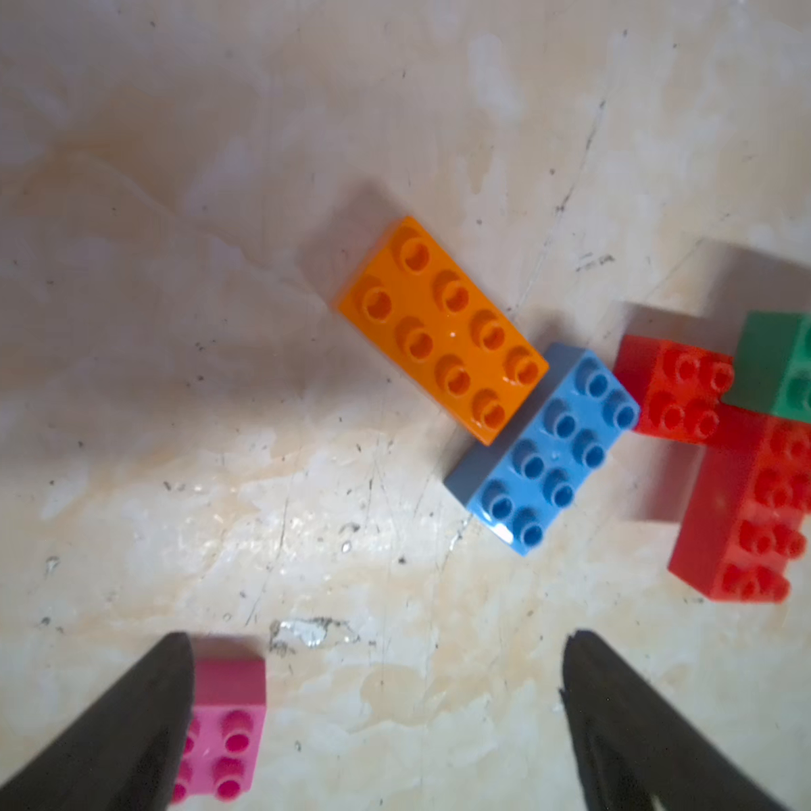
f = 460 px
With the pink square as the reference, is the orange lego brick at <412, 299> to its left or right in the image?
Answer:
right
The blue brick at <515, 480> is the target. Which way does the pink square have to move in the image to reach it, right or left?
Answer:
right
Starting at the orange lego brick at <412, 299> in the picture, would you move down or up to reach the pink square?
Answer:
down
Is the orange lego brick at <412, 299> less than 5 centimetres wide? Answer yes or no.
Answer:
yes
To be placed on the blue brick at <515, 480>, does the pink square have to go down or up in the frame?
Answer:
up
